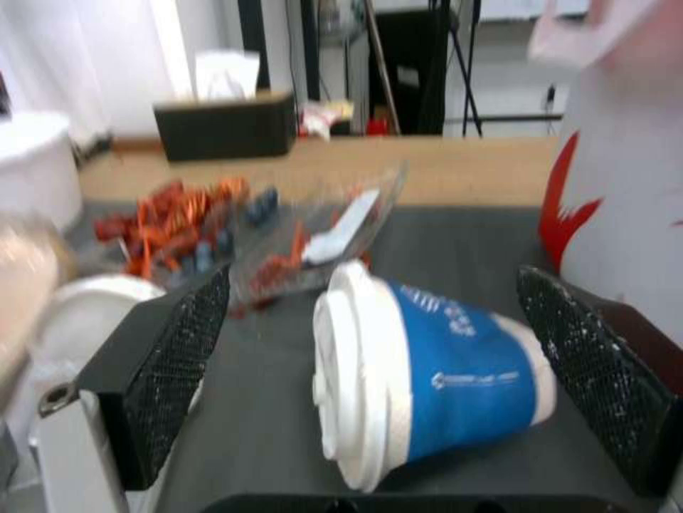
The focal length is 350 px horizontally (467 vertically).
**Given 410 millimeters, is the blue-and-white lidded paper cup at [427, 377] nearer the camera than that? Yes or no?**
Yes.

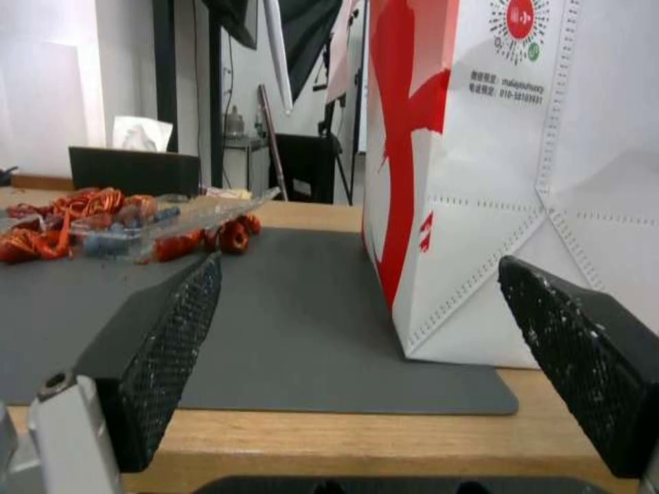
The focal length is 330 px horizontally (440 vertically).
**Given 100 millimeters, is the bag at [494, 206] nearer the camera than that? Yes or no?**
No.

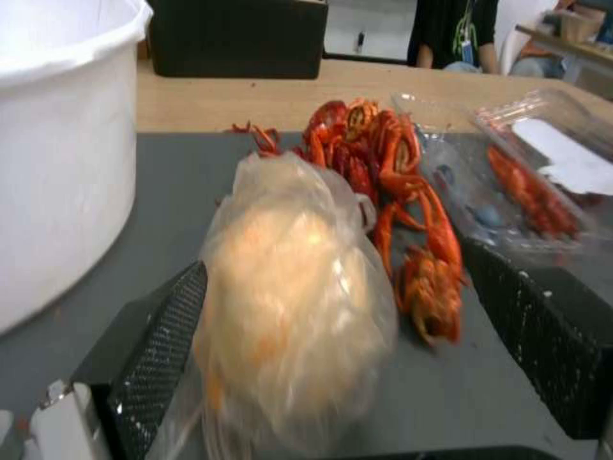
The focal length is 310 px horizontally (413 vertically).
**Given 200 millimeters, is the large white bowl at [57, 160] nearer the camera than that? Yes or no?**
Yes.

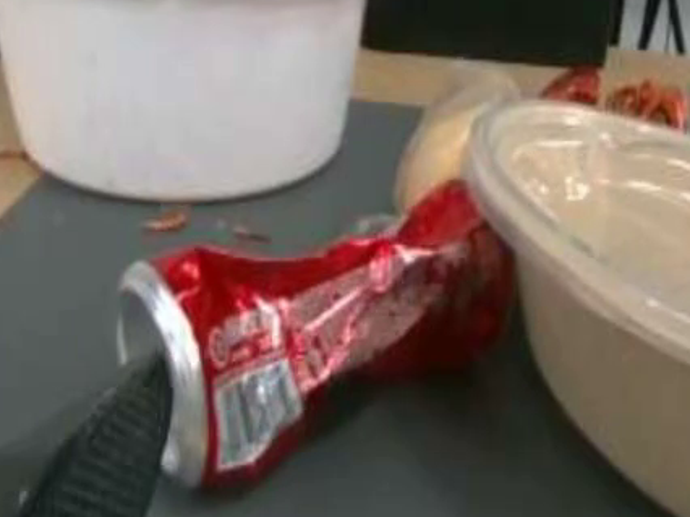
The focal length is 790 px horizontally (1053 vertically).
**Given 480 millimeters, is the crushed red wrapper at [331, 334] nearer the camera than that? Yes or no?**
Yes.

